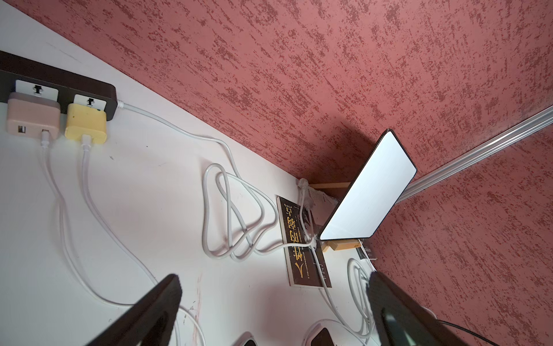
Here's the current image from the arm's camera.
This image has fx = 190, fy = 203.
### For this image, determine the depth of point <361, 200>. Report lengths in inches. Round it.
20 in

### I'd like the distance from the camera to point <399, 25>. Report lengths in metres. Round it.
0.39 m

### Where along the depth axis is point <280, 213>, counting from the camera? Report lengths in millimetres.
510 mm

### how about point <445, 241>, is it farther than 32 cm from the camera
yes

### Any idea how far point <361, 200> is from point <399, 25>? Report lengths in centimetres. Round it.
37 cm

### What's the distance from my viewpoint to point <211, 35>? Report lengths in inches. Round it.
15 in

